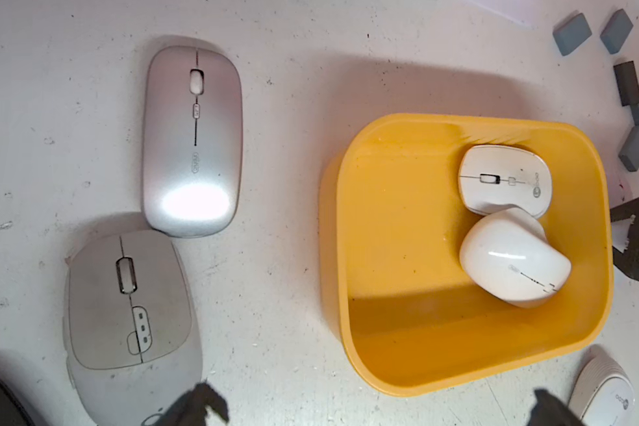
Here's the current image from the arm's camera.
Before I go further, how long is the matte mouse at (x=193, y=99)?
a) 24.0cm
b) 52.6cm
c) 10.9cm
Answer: c
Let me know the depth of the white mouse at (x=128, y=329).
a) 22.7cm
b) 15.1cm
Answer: a
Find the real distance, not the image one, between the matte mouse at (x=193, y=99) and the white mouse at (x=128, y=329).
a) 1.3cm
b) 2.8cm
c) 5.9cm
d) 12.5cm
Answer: d
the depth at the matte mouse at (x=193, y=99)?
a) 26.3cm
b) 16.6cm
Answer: a
